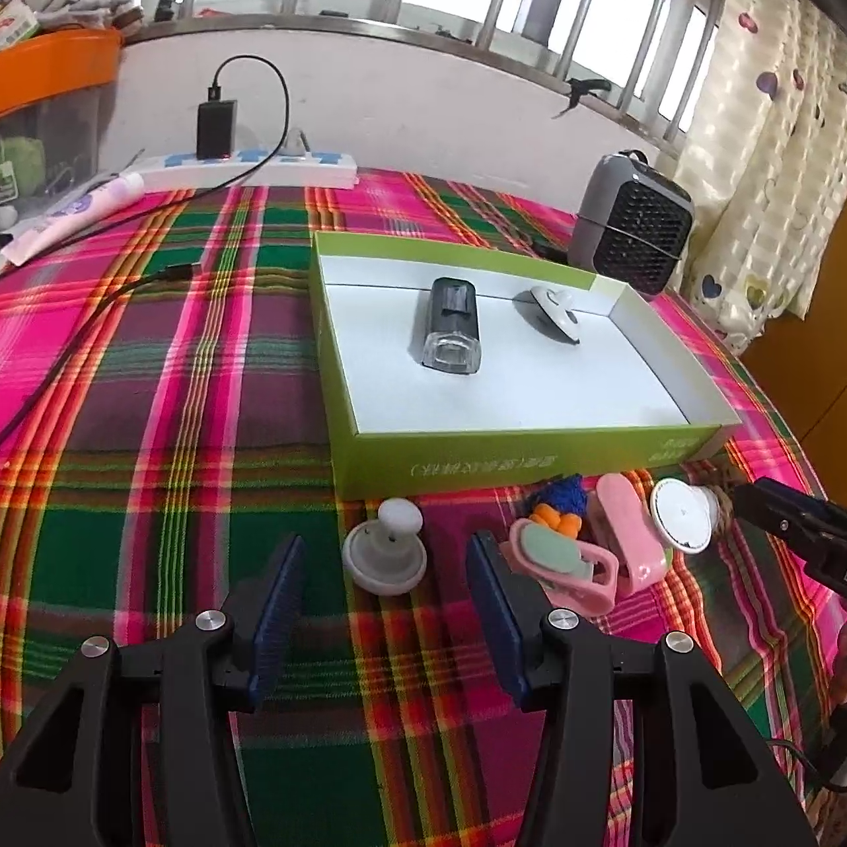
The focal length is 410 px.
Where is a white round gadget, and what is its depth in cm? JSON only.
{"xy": [383, 553], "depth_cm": 11.4}
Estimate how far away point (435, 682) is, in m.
0.11
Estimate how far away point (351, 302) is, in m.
0.22
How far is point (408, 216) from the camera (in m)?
0.34
